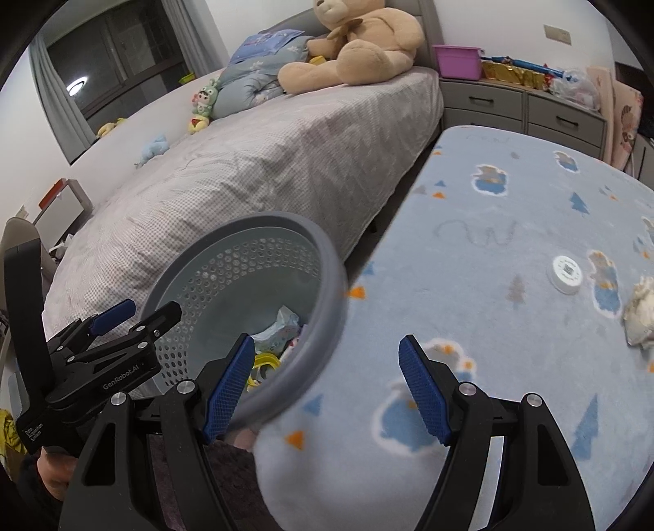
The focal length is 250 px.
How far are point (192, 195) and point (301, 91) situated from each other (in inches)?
33.67

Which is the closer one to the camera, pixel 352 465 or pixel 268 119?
pixel 352 465

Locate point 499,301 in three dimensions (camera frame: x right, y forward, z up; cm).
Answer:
(14.5, 17.5, -2.3)

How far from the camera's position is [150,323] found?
14.4 cm

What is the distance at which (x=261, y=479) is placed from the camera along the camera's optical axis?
13.4cm

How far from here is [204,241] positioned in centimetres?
32.2

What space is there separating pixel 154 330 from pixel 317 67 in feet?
3.826

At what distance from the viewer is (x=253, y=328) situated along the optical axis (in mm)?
434

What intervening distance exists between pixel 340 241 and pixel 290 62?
3.757ft

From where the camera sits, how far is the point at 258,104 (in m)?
1.109

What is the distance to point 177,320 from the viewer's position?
17.4 centimetres

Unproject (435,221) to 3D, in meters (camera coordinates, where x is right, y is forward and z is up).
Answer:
(0.119, 0.255, 0.057)

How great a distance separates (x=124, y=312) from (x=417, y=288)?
0.280 metres

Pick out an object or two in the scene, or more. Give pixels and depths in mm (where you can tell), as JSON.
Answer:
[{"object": "round white cap", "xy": [566, 274]}, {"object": "crumpled white tissue", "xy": [640, 313]}, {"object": "blue patterned blanket", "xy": [511, 225], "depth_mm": 221}]

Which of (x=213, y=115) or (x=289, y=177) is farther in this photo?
(x=213, y=115)

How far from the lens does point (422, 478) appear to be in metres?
0.112

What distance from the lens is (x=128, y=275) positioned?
1.009ft

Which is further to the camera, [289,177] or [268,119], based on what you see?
[268,119]
